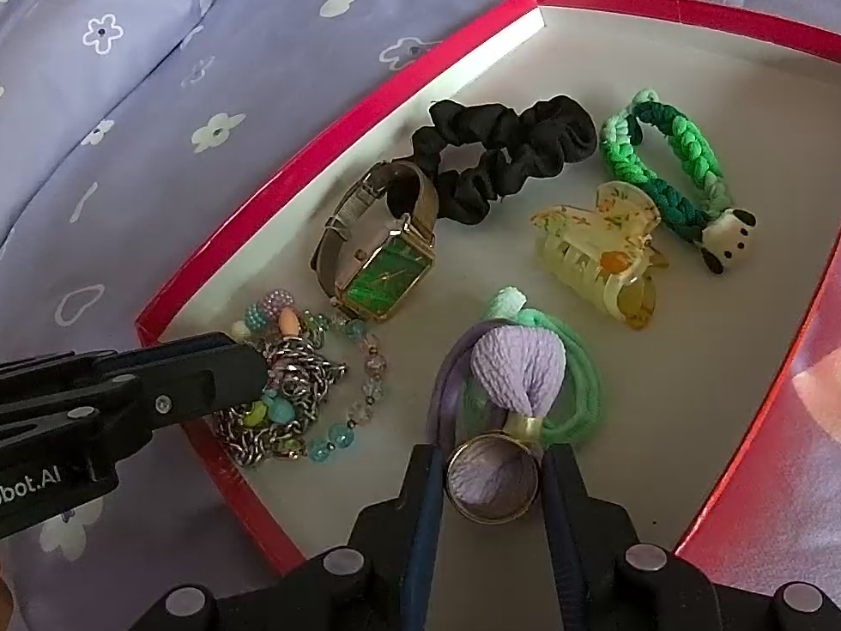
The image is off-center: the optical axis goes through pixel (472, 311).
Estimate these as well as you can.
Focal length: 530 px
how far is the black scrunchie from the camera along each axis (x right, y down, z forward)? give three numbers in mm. [18, -66, 186]
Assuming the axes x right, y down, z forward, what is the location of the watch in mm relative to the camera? [-39, -16, 173]
